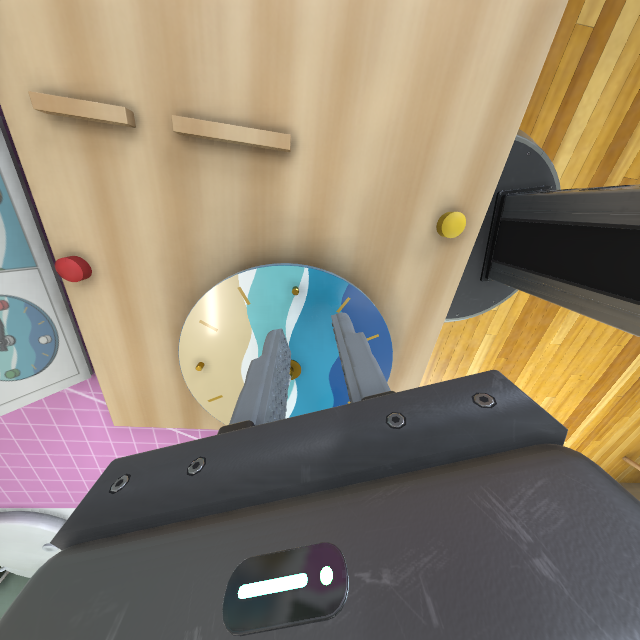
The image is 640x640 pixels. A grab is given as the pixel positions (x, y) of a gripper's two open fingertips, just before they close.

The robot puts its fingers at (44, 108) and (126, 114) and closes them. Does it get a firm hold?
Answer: No

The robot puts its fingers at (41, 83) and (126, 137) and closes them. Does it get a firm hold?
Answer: No

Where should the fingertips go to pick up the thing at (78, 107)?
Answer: [[80, 77], [96, 144]]

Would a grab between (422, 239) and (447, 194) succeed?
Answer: No

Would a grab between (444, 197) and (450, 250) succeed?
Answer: Yes

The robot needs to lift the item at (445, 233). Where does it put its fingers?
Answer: [[440, 250], [458, 195]]

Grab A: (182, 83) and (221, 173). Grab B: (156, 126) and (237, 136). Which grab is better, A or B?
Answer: A

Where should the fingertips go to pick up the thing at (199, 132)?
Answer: [[235, 104], [236, 165]]

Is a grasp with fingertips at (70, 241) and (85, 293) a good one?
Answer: Yes

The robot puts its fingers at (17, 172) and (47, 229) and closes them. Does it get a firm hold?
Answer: No

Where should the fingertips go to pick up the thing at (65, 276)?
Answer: [[57, 242], [93, 292]]

